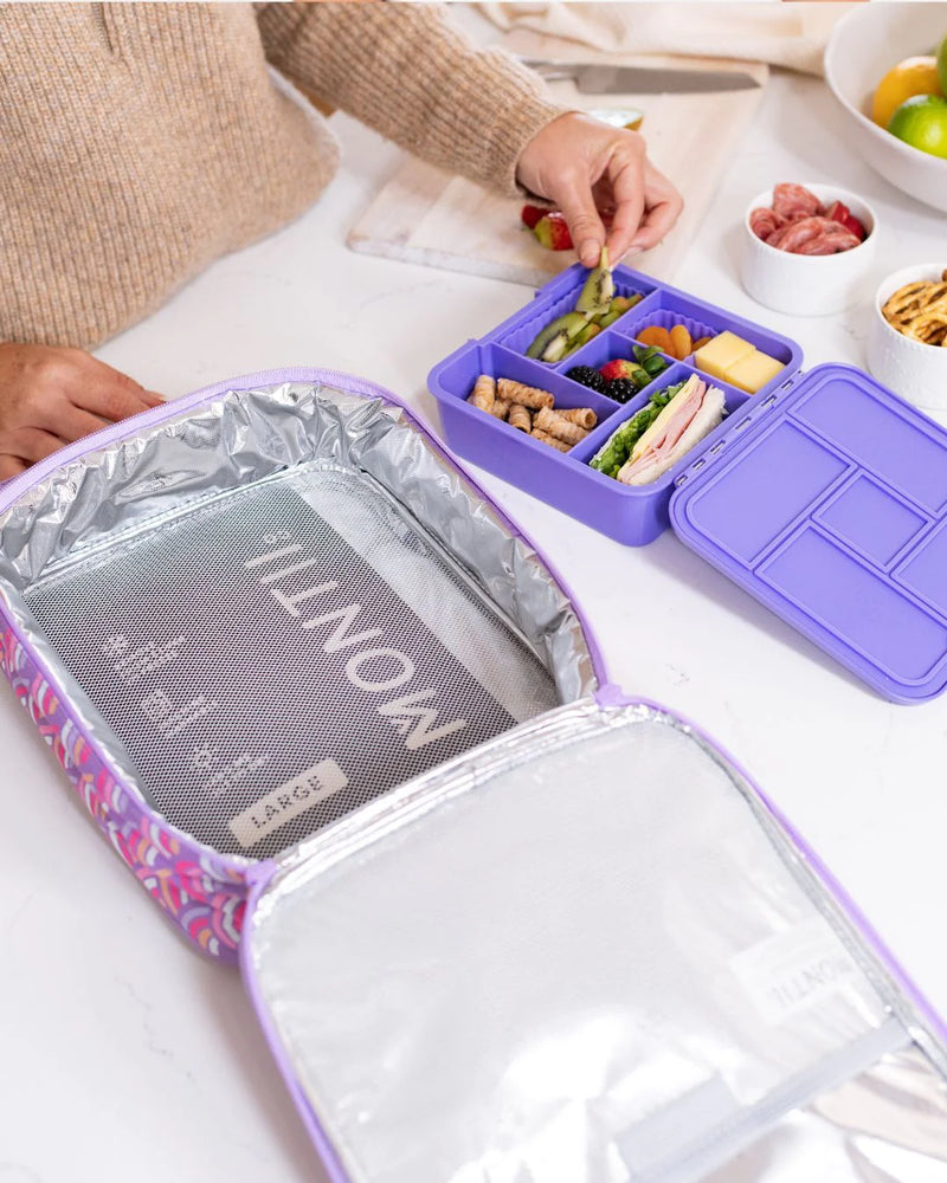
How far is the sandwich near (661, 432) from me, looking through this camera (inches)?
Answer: roughly 42.2 in
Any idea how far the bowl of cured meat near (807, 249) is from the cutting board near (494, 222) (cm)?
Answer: roughly 23.2 cm
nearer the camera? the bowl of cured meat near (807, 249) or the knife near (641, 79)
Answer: the bowl of cured meat
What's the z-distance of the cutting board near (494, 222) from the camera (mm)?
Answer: roughly 1289 mm
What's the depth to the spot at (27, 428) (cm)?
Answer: roughly 109.5 cm
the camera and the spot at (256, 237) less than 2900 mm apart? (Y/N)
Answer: Y
